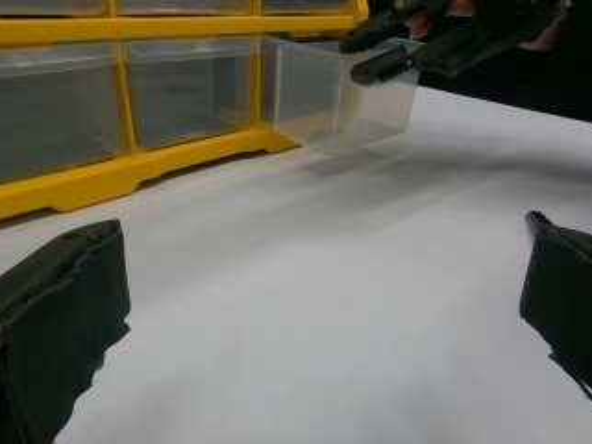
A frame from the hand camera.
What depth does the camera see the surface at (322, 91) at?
0.313 metres.
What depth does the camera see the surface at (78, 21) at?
0.241 metres.
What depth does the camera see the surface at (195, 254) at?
0.243 metres.
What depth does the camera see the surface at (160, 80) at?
0.299 metres.
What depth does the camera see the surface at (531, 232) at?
0.289 metres.
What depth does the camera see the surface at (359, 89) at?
0.319 metres.
